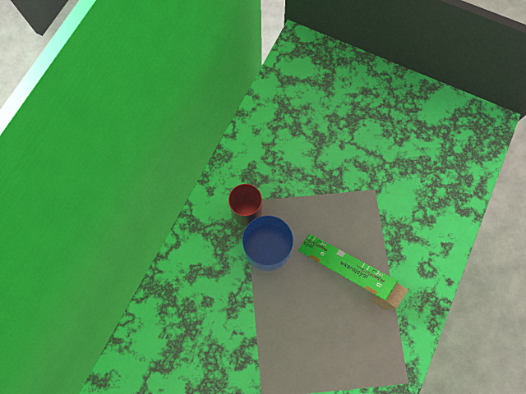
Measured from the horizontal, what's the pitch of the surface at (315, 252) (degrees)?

About 27°.

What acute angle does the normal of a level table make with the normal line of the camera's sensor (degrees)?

About 16°.

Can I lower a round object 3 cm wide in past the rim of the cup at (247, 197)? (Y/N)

Y.

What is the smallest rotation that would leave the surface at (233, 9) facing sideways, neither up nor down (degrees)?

About 0°.

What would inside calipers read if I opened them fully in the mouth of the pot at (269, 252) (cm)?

About 11 cm.

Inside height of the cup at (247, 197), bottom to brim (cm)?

About 11 cm.

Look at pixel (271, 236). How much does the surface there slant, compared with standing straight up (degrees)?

About 90°.

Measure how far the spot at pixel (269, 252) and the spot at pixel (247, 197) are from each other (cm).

About 14 cm.

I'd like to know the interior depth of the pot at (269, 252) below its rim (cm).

About 8 cm.

